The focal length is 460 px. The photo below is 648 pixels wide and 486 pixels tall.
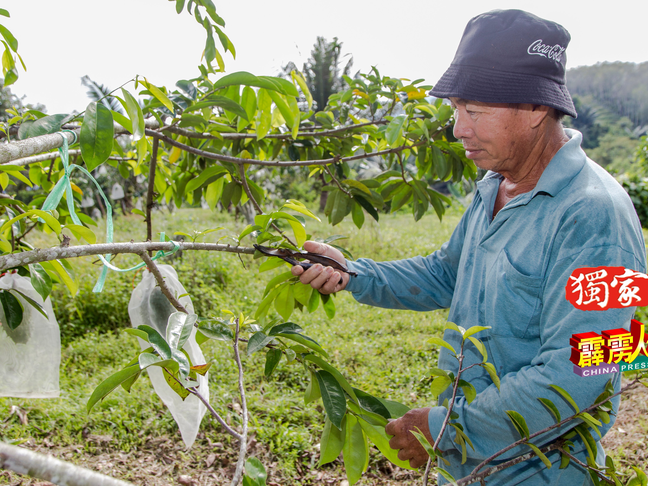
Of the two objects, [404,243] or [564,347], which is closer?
[564,347]

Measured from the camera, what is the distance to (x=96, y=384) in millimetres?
2622

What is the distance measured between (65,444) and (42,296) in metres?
1.28

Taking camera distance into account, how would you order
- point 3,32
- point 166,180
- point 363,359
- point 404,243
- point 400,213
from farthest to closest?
point 400,213, point 404,243, point 363,359, point 166,180, point 3,32

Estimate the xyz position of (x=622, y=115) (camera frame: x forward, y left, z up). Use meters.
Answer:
(34.51, -23.08, 9.81)

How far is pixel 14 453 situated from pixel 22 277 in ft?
4.38

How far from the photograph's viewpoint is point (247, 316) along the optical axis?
1.05 metres

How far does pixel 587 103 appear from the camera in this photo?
33321 millimetres

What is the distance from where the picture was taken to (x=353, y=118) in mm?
2026

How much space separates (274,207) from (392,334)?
16.0 ft

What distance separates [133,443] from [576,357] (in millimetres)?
2074

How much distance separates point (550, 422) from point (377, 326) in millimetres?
2807

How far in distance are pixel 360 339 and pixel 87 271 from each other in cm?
269

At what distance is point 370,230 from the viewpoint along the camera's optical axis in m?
6.37

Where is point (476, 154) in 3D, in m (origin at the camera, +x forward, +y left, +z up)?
(1.08, -0.37, 0.21)

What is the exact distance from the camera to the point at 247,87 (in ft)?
3.94

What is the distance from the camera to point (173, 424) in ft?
7.61

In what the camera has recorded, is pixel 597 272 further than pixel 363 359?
No

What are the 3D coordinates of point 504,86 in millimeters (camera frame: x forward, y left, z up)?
(963, -387, 336)

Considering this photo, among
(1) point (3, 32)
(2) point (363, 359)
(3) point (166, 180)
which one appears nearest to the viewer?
(1) point (3, 32)

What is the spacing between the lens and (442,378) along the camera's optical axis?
856mm

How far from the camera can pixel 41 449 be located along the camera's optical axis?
82.1 inches
